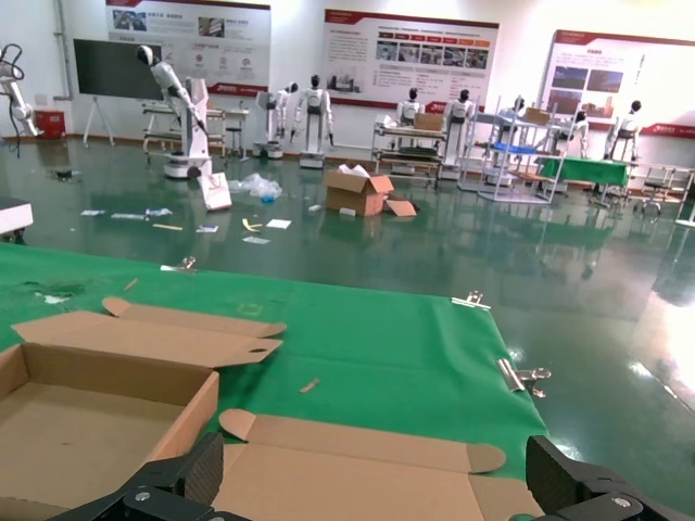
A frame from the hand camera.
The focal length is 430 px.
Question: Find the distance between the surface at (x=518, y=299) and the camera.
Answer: 2.95 m

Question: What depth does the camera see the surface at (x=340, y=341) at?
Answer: 0.67 m

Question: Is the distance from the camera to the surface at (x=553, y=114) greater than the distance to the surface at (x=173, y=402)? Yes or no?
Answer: yes

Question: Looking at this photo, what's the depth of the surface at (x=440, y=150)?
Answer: 6.92 m

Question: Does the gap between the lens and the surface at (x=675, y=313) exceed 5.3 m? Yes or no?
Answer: no

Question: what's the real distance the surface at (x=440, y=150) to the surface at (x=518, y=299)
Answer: 4.49 m

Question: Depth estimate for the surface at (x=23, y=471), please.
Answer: 0.39 m

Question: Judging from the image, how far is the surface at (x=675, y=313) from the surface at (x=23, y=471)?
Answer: 3.68 m

